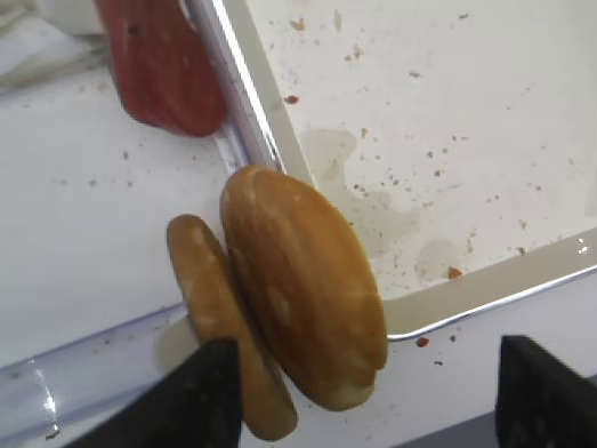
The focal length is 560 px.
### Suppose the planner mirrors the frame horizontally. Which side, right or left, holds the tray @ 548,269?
left

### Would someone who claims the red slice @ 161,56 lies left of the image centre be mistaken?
no

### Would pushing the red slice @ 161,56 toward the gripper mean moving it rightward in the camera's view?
yes

